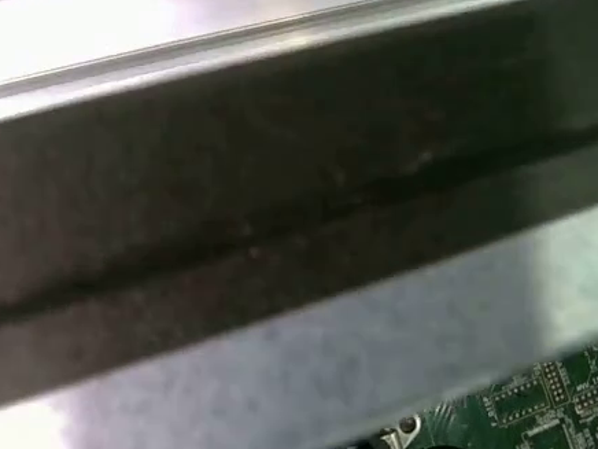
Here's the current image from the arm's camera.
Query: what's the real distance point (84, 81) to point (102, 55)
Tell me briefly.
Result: About 1.2cm apart.
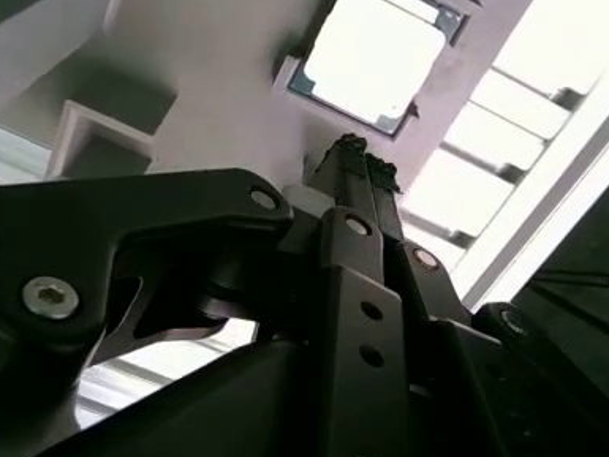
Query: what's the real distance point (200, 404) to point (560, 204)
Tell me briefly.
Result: About 25.4cm apart.
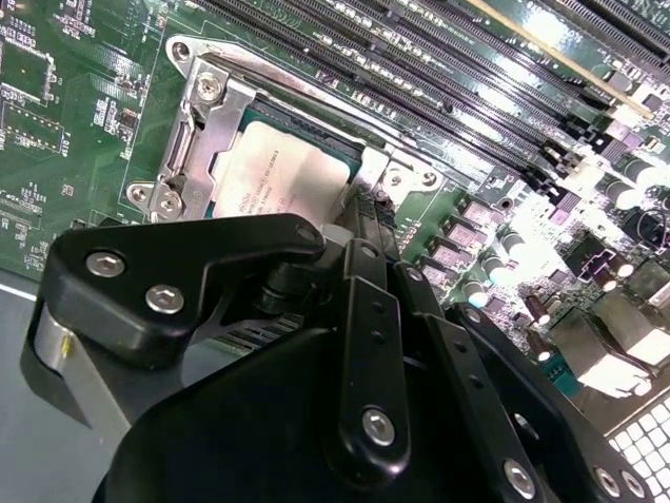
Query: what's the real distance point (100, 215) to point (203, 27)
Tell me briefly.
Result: About 8.3cm apart.
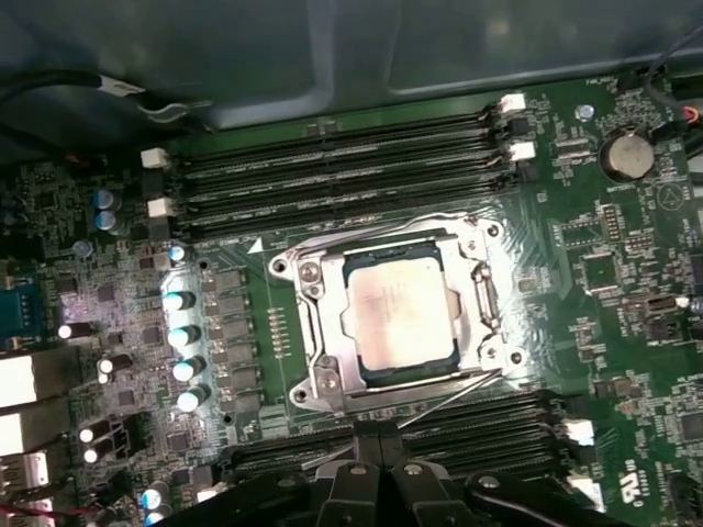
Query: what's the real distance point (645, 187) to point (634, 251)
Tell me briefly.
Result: About 3.0cm apart.
